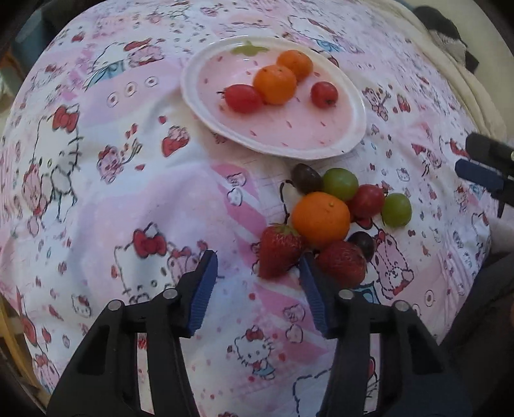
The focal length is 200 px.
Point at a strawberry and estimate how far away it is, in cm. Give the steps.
Position in the image: (282, 246)
Opposite edges: (278, 277), (285, 224)
Apparent span = sqrt((285 - 278)^2 + (277 - 224)^2) = 53 px
True span ≈ 3.6 cm
Distance = focal length * true span / apparent span = 200 * 3.6 / 53 = 13.6 cm
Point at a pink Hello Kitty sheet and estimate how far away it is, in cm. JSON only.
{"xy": [118, 190], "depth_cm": 12.1}
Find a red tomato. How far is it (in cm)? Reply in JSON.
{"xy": [323, 93], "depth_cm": 18.1}
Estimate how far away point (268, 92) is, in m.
0.164
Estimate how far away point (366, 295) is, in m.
0.125
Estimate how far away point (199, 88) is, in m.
0.161
